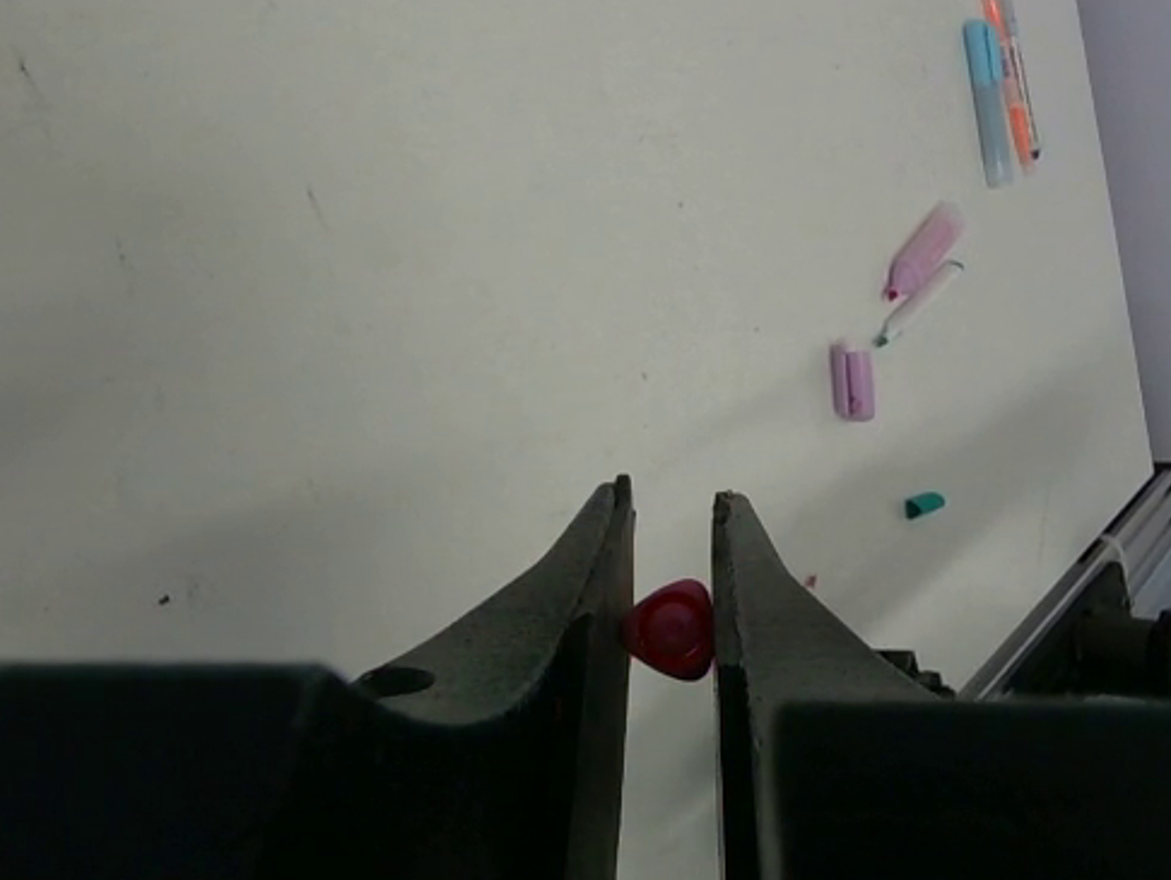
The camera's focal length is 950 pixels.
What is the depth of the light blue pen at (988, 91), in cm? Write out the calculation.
Actual span ≈ 11.7 cm
Endpoints: (979, 21), (1002, 183)
Apparent span = √((1002 - 979)² + (183 - 21)²) = 164 px
Depth = focal length · actual span / apparent span = 950 · 11.7 / 164 = 67.8 cm
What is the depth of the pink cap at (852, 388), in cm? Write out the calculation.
Actual span ≈ 3.9 cm
Endpoints: (850, 350), (855, 419)
Apparent span = √((855 - 850)² + (419 - 350)²) = 69 px
Depth = focal length · actual span / apparent span = 950 · 3.9 / 69 = 53.7 cm
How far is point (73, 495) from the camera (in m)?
0.27
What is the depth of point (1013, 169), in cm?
71.7
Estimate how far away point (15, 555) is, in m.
0.26
